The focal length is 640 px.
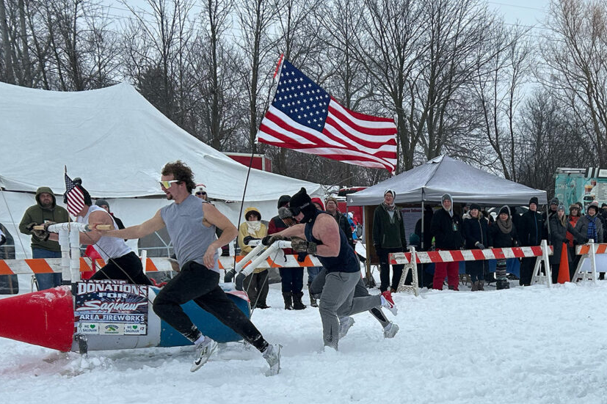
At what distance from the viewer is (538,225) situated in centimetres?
1362

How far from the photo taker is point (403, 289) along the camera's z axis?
38.8ft

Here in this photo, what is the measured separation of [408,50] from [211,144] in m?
11.0

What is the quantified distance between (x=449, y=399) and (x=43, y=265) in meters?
5.84

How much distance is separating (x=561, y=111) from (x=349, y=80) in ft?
48.3

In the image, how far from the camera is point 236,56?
85.8 ft

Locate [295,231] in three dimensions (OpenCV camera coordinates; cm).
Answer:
(-8, 31, 673)

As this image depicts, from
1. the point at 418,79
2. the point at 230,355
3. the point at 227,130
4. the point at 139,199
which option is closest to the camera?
the point at 230,355

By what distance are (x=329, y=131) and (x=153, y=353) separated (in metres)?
3.62

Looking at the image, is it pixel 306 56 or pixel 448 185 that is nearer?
pixel 448 185

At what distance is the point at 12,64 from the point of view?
26434 millimetres

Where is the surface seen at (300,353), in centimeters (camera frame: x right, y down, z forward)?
(-3, 155, 655)

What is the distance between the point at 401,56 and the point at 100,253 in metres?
25.6

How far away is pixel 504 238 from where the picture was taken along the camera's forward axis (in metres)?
13.6

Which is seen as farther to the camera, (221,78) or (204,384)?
(221,78)

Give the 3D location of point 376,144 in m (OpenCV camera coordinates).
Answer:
(0.99, -0.78, 8.77)

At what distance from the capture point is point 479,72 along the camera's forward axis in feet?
105

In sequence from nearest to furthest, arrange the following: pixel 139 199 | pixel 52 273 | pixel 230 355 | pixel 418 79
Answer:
pixel 230 355 < pixel 52 273 < pixel 139 199 < pixel 418 79

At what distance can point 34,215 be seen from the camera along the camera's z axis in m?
9.56

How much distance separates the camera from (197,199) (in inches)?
214

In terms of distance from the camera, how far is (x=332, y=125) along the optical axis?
8387 mm

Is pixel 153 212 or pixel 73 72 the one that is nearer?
pixel 153 212

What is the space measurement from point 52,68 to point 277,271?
19.7 metres
